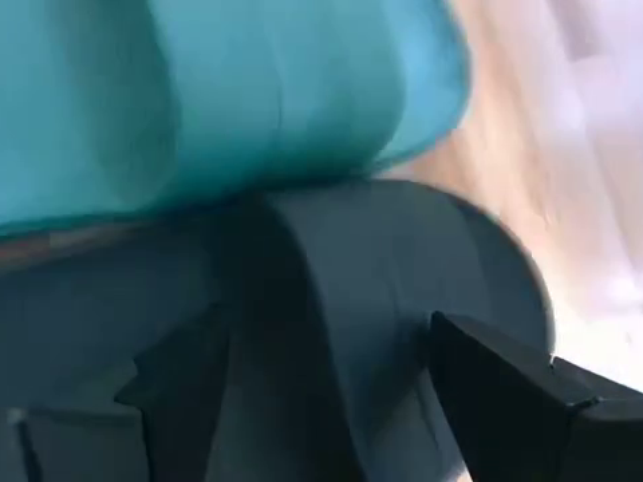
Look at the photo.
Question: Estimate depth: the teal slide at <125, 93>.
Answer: 4.2 inches

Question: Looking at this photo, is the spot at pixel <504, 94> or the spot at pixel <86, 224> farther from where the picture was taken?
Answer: the spot at pixel <504, 94>

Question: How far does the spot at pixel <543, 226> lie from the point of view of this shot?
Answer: 8.7 inches

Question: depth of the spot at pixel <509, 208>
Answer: 8.3 inches

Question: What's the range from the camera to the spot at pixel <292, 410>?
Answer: 4.1 inches

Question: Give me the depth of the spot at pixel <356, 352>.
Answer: 3.8 inches

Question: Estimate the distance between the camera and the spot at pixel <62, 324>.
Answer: 4.0 inches

